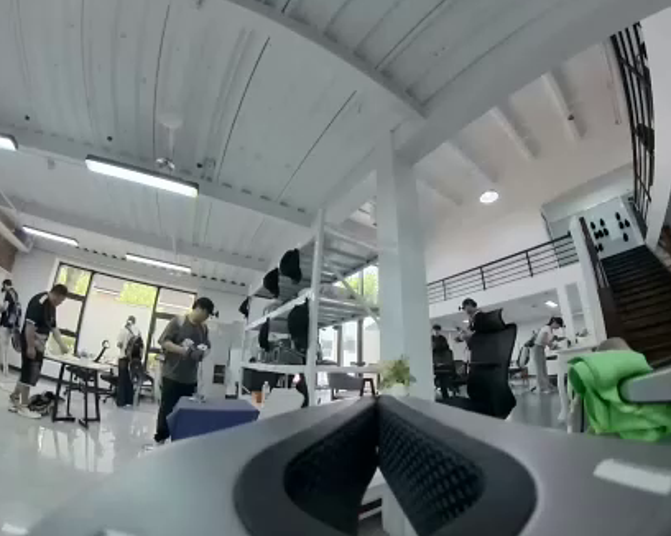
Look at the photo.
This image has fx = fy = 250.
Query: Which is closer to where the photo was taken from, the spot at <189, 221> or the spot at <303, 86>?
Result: The spot at <303, 86> is closer.
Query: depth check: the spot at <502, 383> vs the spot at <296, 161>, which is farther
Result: The spot at <296, 161> is the more distant one.
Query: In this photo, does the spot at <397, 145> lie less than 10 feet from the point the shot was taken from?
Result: yes
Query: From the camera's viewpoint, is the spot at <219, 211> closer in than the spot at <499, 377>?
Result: no
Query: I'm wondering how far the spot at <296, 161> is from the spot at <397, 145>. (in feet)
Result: Just about 3.5 feet.
